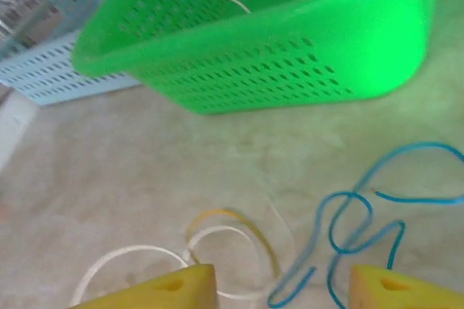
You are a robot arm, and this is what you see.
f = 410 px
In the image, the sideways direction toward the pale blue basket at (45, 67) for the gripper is left.
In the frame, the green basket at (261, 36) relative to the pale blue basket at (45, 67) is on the right.
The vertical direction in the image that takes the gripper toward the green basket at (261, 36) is up.
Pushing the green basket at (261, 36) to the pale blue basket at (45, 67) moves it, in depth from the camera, farther
